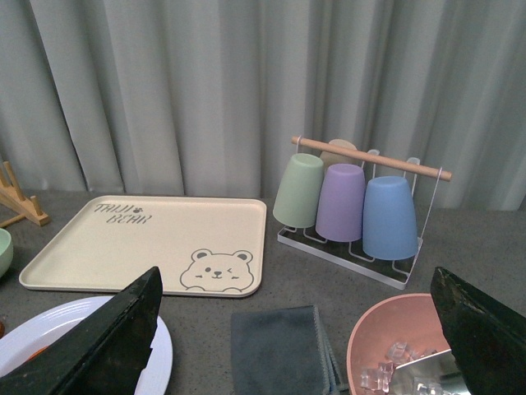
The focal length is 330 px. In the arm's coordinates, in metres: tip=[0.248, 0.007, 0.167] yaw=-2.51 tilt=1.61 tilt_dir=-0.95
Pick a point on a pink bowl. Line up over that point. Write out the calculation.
Pink bowl: pixel (404, 317)
Where the gripper would land: below the image
Gap right in the image ≈ 0.147 m
Gap up in the image ≈ 0.185 m
Image right, in the arm's axes = (cos(yaw), sin(yaw)) = (cos(-2.51), sin(-2.51)) = (-0.807, -0.590)
Image up, in the arm's axes = (-sin(yaw), cos(yaw)) = (0.590, -0.807)
Move = gap right × image right + gap up × image up = 0.147 × (-0.807, -0.590) + 0.185 × (0.590, -0.807) = (-0.009, -0.236) m
New position = tip + move = (0.248, 0.007) + (-0.009, -0.236) = (0.239, -0.229) m
Length of the move = √((-0.009)² + (-0.236)²) = 0.236 m
Lined up before the move (within 0.02 m)? 0.236 ≥ 0.02, so no
